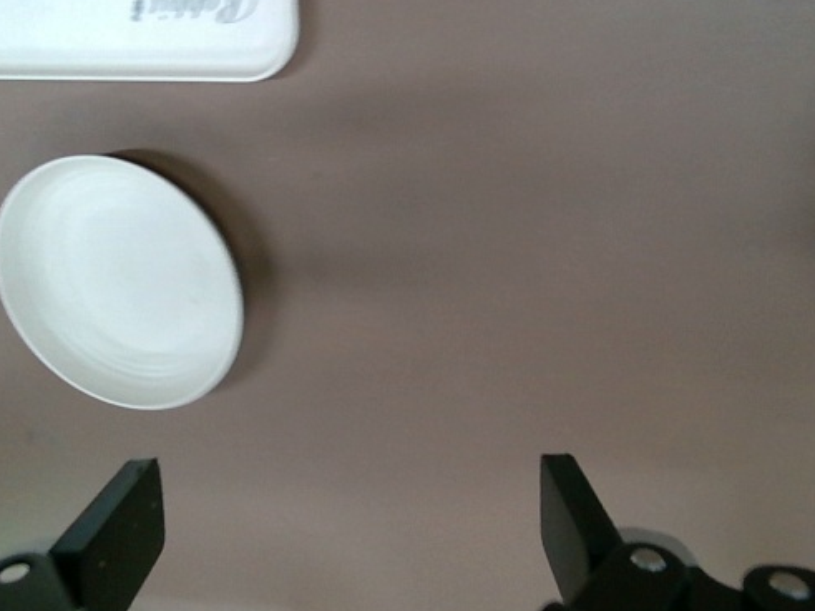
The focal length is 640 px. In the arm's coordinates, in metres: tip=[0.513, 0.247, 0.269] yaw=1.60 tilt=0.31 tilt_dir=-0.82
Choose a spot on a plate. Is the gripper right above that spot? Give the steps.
Plate: pixel (118, 288)
Going straight down, the gripper lands at: (470, 199)
Error right in the image ≈ -0.262 m
Error up in the image ≈ -0.079 m
Image right, in the arm's axes = (cos(yaw), sin(yaw)) = (cos(1.60), sin(1.60)) = (-0.029, 1.000)
Image up, in the arm's axes = (-sin(yaw), cos(yaw)) = (-1.000, -0.029)
Move = error right × image right + error up × image up = -0.262 × (-0.029, 1.000) + (-0.079) × (-1.000, -0.029) = (0.087, -0.260) m
Target = tip + move = (0.513, 0.247) + (0.087, -0.260) = (0.600, -0.013) m
Distance to move = √(0.087² + (-0.260)²) = 0.274 m
Lined up (within 0.02 m)? 0.274 ≥ 0.02, so no
